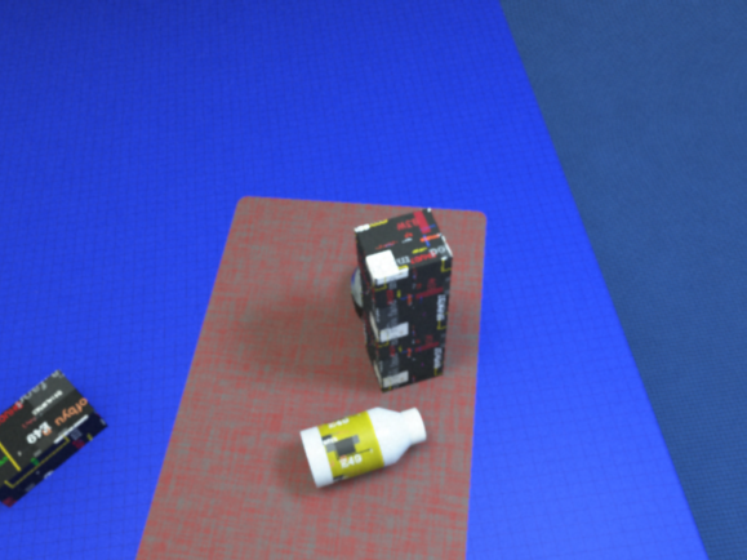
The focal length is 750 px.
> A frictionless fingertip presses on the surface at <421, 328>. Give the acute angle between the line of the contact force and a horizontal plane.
~0 deg
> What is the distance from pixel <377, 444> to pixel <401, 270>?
~16.6 centimetres
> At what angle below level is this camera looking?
~55 deg
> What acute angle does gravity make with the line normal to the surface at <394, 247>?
~0 deg
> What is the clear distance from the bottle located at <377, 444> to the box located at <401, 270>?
~2.9 centimetres
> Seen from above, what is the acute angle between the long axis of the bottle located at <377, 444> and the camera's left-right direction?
~18 deg
